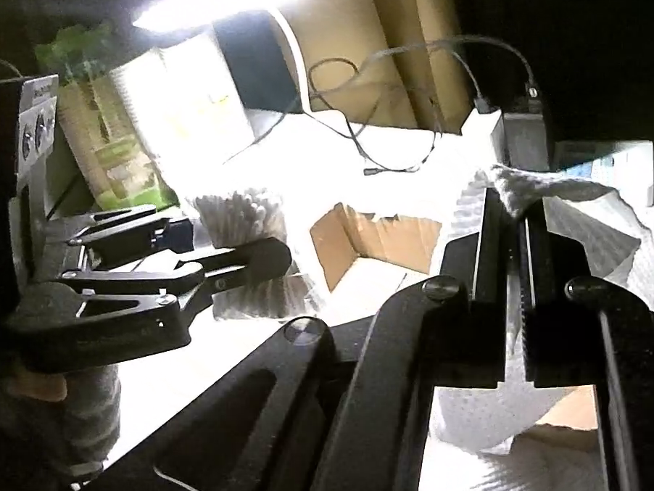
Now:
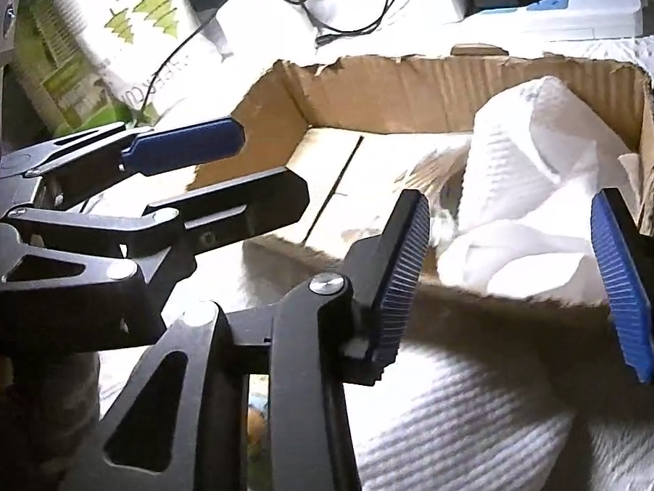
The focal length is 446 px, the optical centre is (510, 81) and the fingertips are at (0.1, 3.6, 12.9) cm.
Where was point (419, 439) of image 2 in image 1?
out of view
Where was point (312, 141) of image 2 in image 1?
[359, 267]
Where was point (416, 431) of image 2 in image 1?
out of view
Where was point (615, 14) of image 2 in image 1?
[630, 185]
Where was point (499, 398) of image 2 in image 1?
[513, 488]
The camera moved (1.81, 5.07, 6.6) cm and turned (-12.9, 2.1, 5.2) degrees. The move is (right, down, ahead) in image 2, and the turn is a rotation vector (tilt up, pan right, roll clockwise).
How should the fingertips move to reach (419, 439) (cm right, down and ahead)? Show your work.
In image 1: out of view, so can't triangulate
Depth by eye ≈ 12.2 cm
Right of the camera ≈ -3.3 cm
Down from the camera ≈ 13.2 cm
From the fingertips = (right, down, depth) − fingertips = (-3.3, 13.2, 12.2) − (0.1, 3.6, 12.9) = (-3.4, 9.6, -0.7) cm
Would the fingertips close on that exact spot? no
